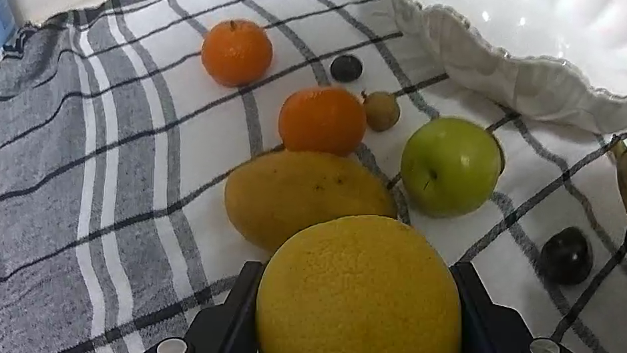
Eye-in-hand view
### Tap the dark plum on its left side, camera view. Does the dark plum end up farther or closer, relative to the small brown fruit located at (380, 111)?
Farther.

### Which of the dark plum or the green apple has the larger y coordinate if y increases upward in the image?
The green apple.

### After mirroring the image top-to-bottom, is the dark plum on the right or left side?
Right.

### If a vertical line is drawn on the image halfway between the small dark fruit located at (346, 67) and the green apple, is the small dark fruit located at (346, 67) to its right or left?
Left.

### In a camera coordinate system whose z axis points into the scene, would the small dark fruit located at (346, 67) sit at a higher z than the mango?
Yes.

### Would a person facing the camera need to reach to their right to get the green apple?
No.

